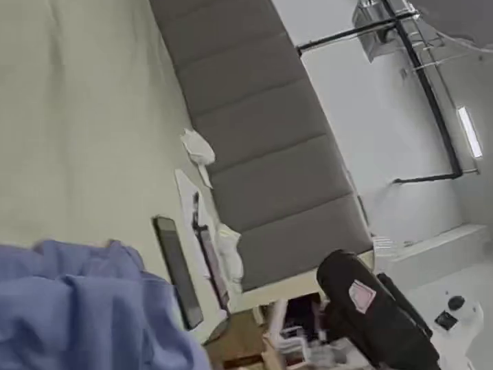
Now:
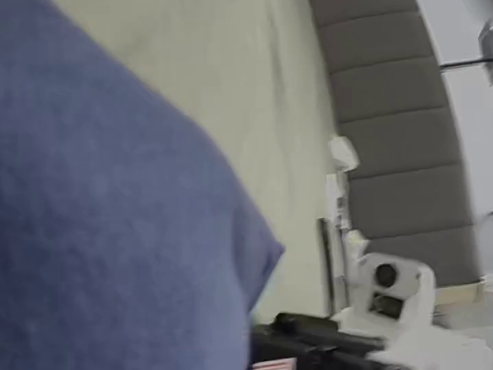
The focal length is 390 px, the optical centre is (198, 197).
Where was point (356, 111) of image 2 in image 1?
[209, 102]
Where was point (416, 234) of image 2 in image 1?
[293, 215]
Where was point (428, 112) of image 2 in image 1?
[284, 89]
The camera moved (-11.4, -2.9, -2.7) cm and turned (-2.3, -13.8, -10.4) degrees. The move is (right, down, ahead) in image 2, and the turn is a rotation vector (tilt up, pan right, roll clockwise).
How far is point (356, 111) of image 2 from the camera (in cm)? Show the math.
Same point in image 1: (209, 102)
Lens distortion: too large to triangulate
Depth ~ 100.6 cm
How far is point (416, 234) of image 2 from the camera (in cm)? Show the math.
Same point in image 1: (293, 215)
Lens distortion: too large to triangulate
Depth ~ 90.9 cm
